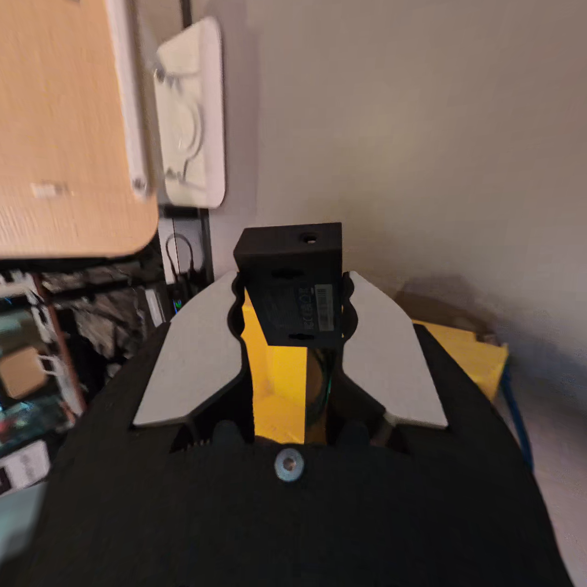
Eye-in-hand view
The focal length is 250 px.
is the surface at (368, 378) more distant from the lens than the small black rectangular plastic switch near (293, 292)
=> no
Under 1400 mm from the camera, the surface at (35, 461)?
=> yes
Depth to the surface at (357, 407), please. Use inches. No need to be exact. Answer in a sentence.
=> The distance between the lens and the surface at (357, 407) is 3 in.
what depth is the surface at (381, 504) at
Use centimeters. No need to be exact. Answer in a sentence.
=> The camera is separated from the surface at (381, 504) by 4 cm.
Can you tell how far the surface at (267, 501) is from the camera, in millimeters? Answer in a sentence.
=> Measured from the camera, the surface at (267, 501) is 44 mm away.
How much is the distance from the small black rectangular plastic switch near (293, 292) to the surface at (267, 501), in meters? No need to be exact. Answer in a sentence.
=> Measured point to point, the small black rectangular plastic switch near (293, 292) and the surface at (267, 501) are 0.09 m apart.
